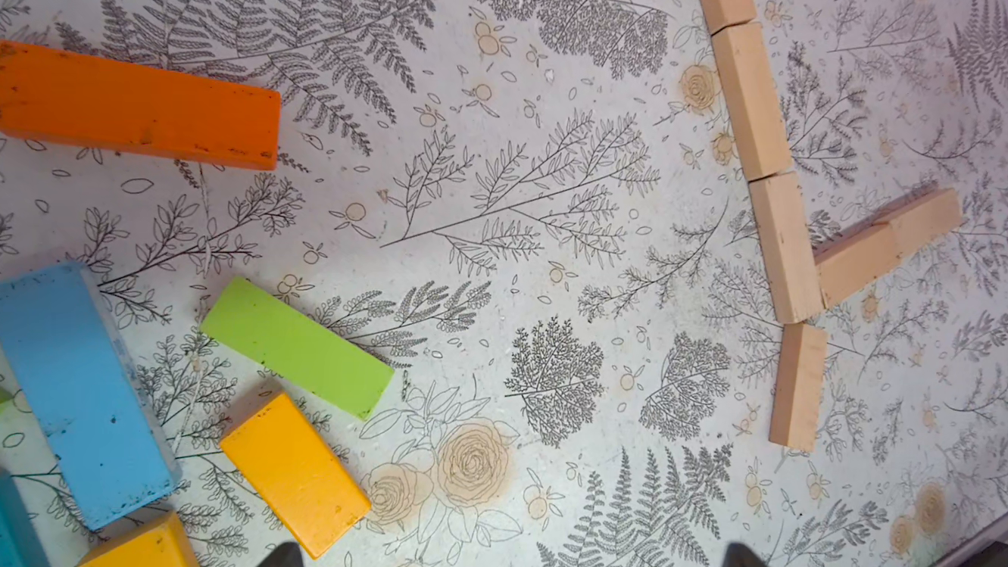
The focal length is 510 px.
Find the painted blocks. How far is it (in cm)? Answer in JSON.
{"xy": [76, 384], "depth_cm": 17.8}
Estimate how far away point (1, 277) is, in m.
0.18
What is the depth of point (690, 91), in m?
0.31
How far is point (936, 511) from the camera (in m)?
0.40
